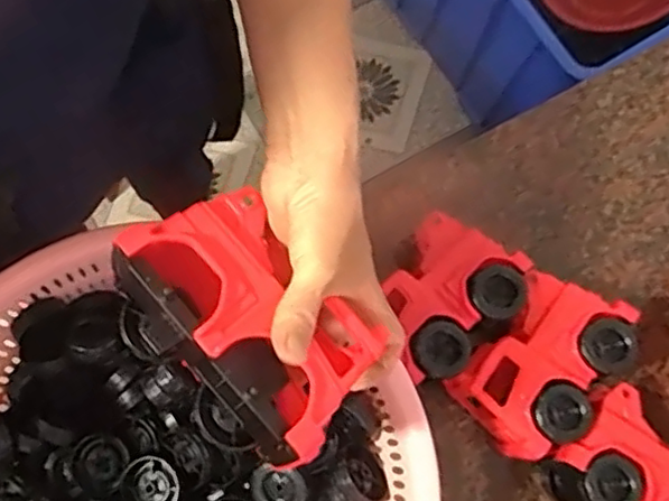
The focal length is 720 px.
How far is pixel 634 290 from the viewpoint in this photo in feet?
2.38

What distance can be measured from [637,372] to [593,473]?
159 millimetres

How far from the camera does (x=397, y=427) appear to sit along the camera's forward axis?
534 mm

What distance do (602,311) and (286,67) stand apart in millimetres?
377

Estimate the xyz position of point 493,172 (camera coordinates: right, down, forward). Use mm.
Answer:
(149, -74, 719)

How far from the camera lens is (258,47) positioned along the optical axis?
39.6 centimetres

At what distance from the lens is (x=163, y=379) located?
21.69 inches

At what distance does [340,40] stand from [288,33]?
2.8 cm

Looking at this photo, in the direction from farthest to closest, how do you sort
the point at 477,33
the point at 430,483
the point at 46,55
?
1. the point at 477,33
2. the point at 430,483
3. the point at 46,55

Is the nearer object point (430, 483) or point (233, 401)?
point (233, 401)

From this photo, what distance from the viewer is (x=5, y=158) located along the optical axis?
0.34 meters

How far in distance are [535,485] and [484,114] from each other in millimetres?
831

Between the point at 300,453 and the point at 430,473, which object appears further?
the point at 430,473

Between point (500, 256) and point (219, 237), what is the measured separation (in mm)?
311

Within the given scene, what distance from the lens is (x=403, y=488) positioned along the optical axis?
532mm

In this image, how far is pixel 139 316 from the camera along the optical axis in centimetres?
42.1

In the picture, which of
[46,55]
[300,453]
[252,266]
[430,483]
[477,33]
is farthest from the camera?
[477,33]

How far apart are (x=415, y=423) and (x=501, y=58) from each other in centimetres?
84.8

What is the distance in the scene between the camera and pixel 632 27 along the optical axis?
56.76 inches

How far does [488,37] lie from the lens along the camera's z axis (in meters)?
1.23

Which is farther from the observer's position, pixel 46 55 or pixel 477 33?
pixel 477 33

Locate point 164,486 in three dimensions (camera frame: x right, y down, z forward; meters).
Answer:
(-0.131, 0.182, 0.529)

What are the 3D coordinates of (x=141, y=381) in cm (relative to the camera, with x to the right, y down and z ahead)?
(-15.7, 10.6, 55.9)
